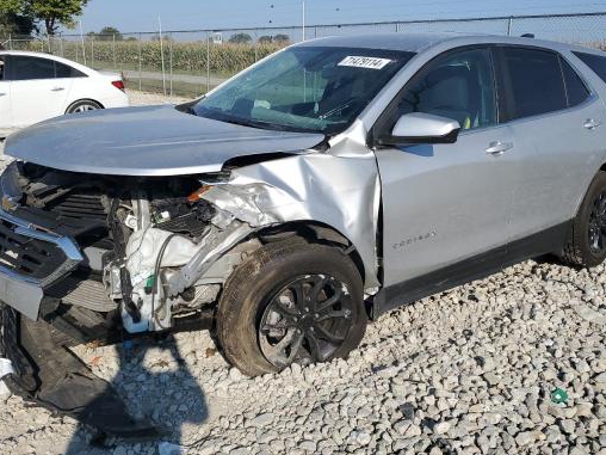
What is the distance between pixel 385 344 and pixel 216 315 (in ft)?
3.85

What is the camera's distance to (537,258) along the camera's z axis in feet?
17.8

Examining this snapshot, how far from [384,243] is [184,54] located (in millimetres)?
21563

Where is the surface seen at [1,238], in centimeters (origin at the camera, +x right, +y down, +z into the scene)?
(-153, 5, 335)

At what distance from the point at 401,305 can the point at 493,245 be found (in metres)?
0.82

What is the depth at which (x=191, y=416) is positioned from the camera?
3191 mm

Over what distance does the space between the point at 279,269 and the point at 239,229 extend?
0.28 meters

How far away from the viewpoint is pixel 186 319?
3.28 meters

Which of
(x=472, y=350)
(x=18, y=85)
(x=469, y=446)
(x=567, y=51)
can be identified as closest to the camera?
(x=469, y=446)

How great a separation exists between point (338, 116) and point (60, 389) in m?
2.02

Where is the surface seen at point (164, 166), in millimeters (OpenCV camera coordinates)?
(-621, -273, 2909)

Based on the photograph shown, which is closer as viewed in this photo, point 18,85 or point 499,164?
point 499,164

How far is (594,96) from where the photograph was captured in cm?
480

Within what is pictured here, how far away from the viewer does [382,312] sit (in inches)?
145

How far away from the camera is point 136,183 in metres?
3.27

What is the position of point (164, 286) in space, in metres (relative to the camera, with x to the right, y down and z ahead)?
(-0.67, 0.28, 3.14)

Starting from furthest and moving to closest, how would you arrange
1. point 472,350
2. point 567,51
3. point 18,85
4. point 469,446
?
point 18,85
point 567,51
point 472,350
point 469,446

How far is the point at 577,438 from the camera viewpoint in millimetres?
2978

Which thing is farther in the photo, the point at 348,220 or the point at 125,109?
the point at 125,109

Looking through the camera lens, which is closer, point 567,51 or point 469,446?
point 469,446

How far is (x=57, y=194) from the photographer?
345cm

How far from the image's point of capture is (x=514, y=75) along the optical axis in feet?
13.9

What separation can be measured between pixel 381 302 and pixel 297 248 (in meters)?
0.71
